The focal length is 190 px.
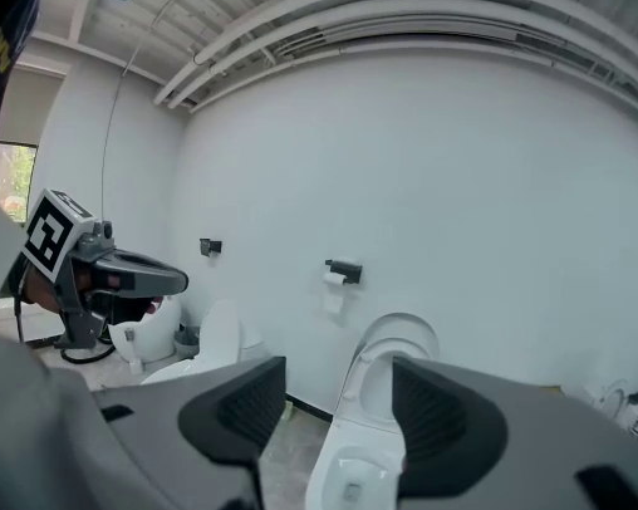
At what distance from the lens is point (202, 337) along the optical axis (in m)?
0.986

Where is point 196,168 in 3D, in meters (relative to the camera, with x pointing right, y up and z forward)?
(-1.227, 0.859, 1.658)

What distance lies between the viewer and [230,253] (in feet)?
4.523

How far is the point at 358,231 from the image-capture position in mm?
929

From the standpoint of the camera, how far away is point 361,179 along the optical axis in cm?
92.0

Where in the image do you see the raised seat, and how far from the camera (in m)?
(387, 352), 0.679 m

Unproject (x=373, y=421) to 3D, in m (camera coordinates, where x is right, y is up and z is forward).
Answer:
(0.216, -0.698, 0.608)

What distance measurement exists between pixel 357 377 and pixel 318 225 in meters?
0.773

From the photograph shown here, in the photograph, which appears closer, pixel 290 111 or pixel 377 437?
pixel 377 437

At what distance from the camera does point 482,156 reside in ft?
2.119

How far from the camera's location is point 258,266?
1243 millimetres

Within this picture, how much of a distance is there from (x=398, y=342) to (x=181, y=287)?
29.21 inches

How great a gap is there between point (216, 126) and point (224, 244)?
1179mm

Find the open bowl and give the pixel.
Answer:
(348,499)

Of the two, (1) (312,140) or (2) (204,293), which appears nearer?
(1) (312,140)

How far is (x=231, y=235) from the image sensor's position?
4.484ft

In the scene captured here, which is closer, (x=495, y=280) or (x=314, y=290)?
(x=495, y=280)

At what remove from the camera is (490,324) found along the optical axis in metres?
0.635

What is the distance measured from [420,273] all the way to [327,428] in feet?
3.742
